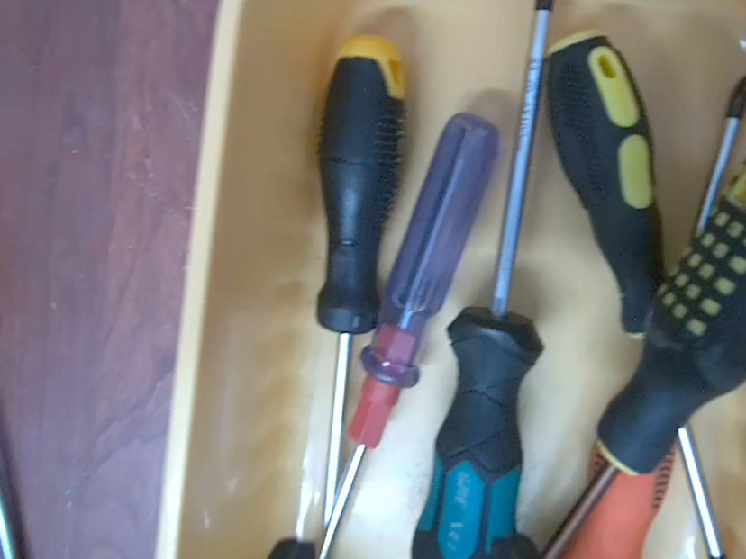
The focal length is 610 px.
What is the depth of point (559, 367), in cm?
19.7
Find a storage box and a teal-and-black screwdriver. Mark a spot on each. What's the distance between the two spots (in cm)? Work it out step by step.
Storage box: pixel (218, 225), depth ≈ 15.0 cm
Teal-and-black screwdriver: pixel (474, 450), depth ≈ 17.6 cm
Gap in the image plane ≈ 9.0 cm
Depth gap = 17.6 - 15.0 = 2.6 cm
Straight-line distance = sqrt(gap in the image plane^2 + depth gap^2) = sqrt(9.0^2 + 2.6^2) = 9.4 cm
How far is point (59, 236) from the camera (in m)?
0.231
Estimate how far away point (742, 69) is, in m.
0.184
